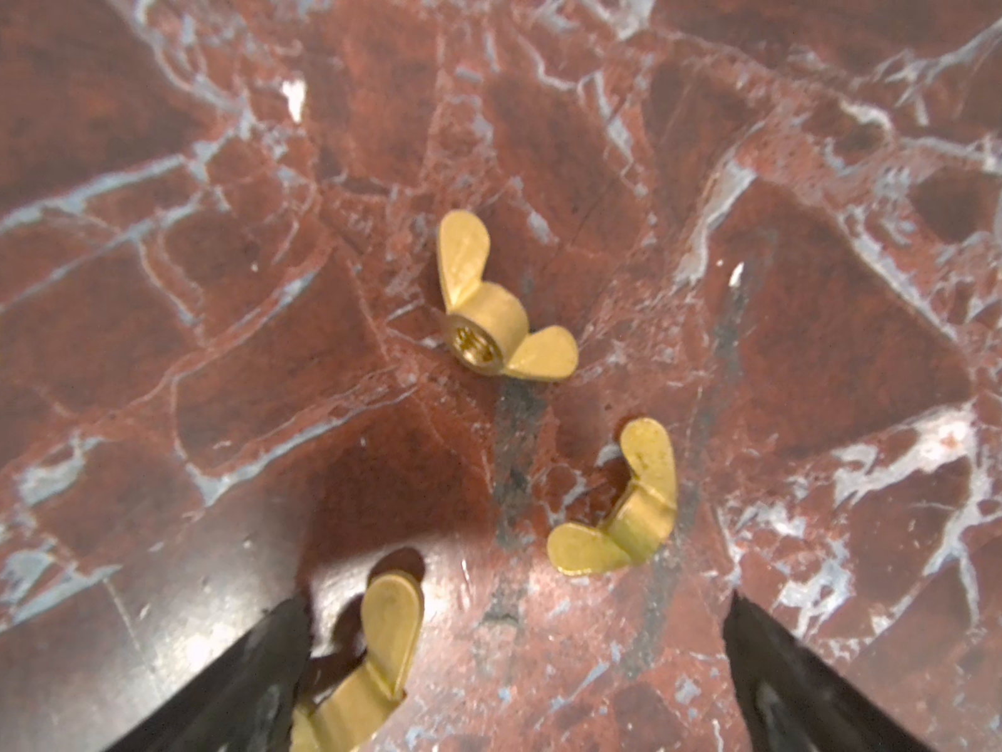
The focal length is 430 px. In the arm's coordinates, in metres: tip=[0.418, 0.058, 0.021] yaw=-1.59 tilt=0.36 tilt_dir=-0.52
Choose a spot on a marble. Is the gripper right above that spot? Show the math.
Marble: pixel (838, 326)
Where the gripper would land: (498, 587)
Gap right in the picture: about 0.092 m
Gap up in the picture: about 0.059 m
Picture right, in the arm's axes = (cos(yaw), sin(yaw)) = (cos(-1.59), sin(-1.59)) = (-0.019, -1.000)
Picture up, in the arm's axes = (-sin(yaw), cos(yaw)) = (1.000, -0.019)
Move = gap right * picture right + gap up * picture up = 0.092 * (-0.019, -1.000) + 0.059 * (1.000, -0.019) = (0.057, -0.093) m
Goal = tip + move = (0.418, 0.058) + (0.057, -0.093) = (0.475, -0.035) m
Distance to move = sqrt(0.057^2 + (-0.093)^2) = 0.109 m
Lined up (within 0.02 m)? 0.109 >= 0.02, so no
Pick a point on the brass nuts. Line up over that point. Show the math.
Brass nuts: pixel (368, 665)
Where the gripper would land: (498, 587)
Gap right in the picture: about -0.030 m
Gap up in the picture: about -0.007 m
Picture right, in the arm's axes = (cos(yaw), sin(yaw)) = (cos(-1.59), sin(-1.59)) = (-0.019, -1.000)
Picture up, in the arm's axes = (-sin(yaw), cos(yaw)) = (1.000, -0.019)
Move = gap right * picture right + gap up * picture up = -0.030 * (-0.019, -1.000) + (-0.007) * (1.000, -0.019) = (-0.006, 0.030) m
Goal = tip + move = (0.418, 0.058) + (-0.006, 0.030) = (0.412, 0.088) m
Distance to move = sqrt((-0.006)^2 + 0.030^2) = 0.031 m
Lined up already (within 0.02 m)? 0.031 >= 0.02, so no
